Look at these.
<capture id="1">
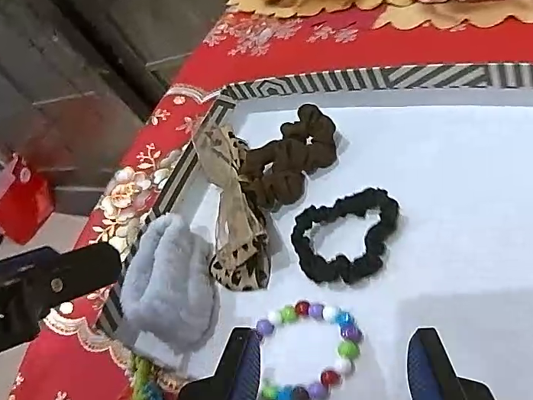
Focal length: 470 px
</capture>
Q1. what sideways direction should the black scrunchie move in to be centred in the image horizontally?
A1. Left

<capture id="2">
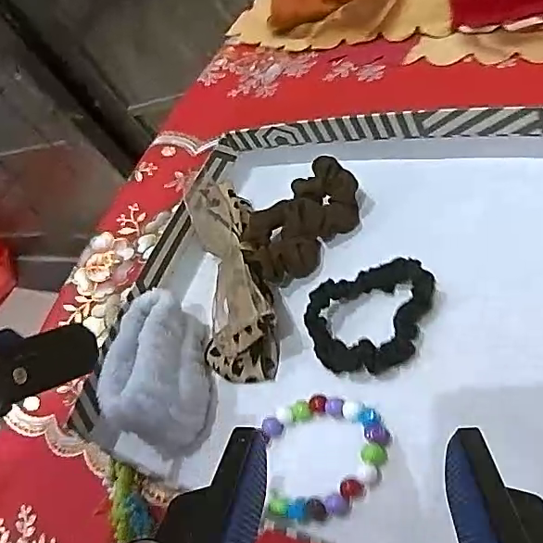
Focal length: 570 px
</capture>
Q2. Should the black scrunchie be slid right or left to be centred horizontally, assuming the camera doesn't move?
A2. Left

